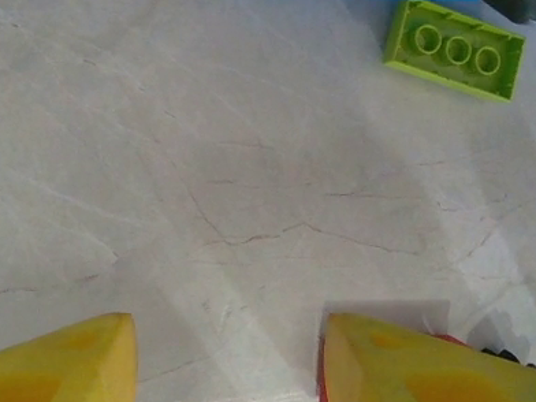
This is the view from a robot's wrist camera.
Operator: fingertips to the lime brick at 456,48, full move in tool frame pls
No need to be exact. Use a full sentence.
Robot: To touch the lime brick at 456,48, the robot must shift its gripper 11 cm right, 0 cm up and 17 cm forward.
